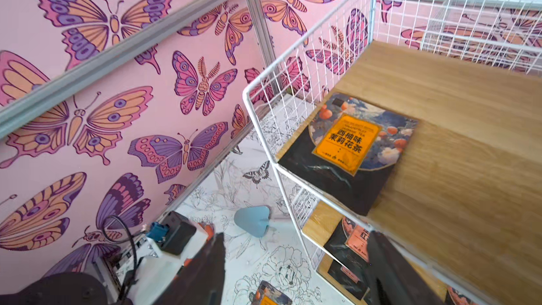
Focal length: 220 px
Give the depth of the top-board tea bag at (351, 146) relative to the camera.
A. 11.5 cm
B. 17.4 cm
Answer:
B
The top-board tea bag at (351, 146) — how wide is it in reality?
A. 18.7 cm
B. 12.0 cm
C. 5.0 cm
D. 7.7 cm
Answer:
D
